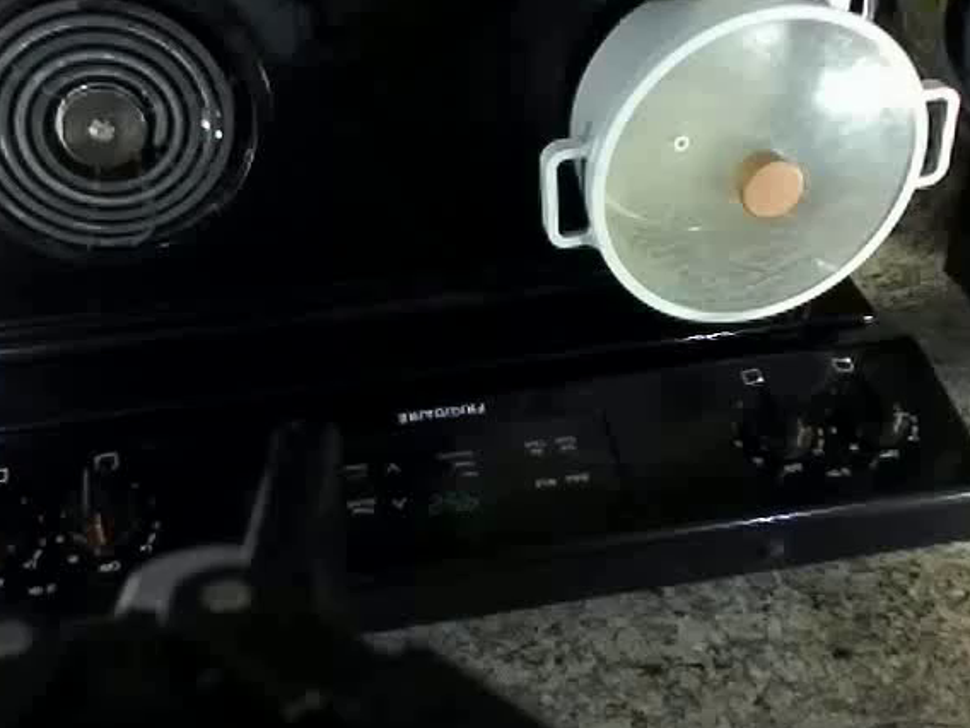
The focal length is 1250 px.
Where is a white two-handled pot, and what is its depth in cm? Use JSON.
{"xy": [757, 146], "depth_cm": 86.7}
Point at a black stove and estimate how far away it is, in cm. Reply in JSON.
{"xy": [217, 14], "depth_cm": 83.1}
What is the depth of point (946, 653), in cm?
87.7
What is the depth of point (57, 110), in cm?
83.6
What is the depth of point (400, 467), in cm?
89.5
